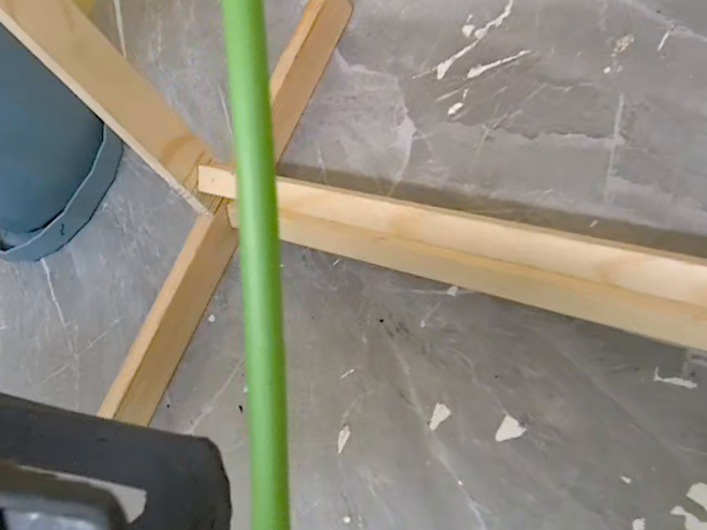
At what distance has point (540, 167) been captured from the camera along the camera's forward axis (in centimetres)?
33.5

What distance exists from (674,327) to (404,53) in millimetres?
205

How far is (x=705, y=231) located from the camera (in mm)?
293

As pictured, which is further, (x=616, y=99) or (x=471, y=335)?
(x=616, y=99)

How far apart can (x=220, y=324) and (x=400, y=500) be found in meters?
0.133

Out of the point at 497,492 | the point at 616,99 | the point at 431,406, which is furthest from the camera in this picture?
the point at 616,99

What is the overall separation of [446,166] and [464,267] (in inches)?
2.65

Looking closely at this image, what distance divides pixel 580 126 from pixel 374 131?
0.330 feet

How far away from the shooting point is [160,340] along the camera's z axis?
1.183 feet

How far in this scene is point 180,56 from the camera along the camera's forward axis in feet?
1.630

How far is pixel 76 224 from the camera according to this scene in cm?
45.6

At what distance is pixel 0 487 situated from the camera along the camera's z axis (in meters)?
0.082

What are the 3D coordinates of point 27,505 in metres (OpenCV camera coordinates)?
(-0.040, 0.027, 0.082)

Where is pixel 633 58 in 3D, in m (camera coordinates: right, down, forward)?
(0.117, -0.081, 0.342)

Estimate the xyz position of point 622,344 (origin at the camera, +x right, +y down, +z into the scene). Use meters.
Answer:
(0.098, 0.029, 0.285)

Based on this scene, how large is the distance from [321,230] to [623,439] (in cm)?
15.2

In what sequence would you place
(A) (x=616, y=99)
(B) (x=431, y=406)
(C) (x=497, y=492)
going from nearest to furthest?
(C) (x=497, y=492) → (B) (x=431, y=406) → (A) (x=616, y=99)

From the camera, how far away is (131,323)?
39.7 centimetres

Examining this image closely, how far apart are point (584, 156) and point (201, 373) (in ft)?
0.654

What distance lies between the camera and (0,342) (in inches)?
17.47

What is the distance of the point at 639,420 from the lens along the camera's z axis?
269 mm

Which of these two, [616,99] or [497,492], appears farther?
[616,99]
